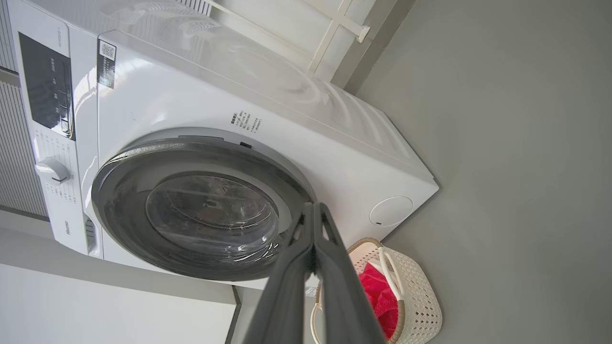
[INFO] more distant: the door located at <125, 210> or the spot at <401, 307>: the door located at <125, 210>
